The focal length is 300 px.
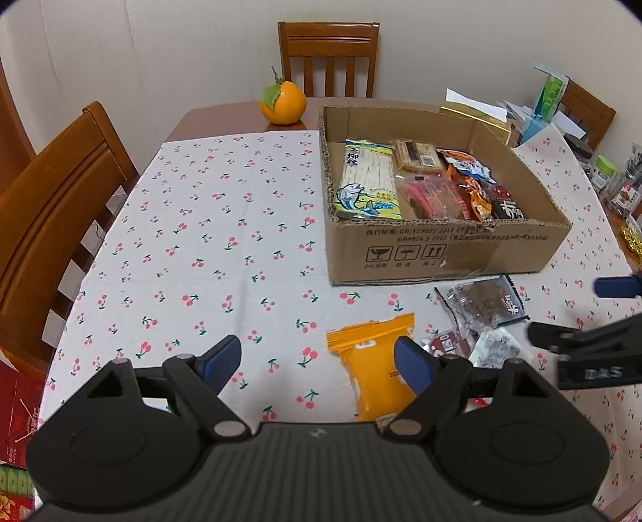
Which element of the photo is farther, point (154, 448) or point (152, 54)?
point (152, 54)

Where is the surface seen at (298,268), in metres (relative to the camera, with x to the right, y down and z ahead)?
(-0.018, -0.001, 0.284)

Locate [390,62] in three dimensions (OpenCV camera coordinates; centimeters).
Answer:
(30.6, -86.7, 100.1)

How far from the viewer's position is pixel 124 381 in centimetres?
7.2

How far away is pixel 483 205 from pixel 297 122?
1.148ft

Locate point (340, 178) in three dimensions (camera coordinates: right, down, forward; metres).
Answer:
(0.028, -0.110, 0.349)

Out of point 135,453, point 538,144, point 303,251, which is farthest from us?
point 538,144

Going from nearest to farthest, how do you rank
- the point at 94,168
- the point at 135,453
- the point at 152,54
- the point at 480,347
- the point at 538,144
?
1. the point at 135,453
2. the point at 480,347
3. the point at 94,168
4. the point at 538,144
5. the point at 152,54

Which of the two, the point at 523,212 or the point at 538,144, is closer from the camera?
the point at 523,212

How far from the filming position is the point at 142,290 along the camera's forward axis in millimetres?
267

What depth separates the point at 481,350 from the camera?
0.714 ft

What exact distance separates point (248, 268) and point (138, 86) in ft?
4.386

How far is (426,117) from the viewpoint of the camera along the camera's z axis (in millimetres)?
375

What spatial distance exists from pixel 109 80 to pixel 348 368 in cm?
156.4

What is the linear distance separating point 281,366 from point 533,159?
57.3 cm

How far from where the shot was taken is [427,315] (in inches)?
9.86

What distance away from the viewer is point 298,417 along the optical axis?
0.200m

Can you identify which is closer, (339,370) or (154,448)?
(154,448)

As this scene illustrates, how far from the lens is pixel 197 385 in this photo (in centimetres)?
7.7

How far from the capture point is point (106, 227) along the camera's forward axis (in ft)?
1.328

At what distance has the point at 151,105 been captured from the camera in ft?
3.563

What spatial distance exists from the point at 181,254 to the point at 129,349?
116mm

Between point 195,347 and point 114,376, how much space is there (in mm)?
163
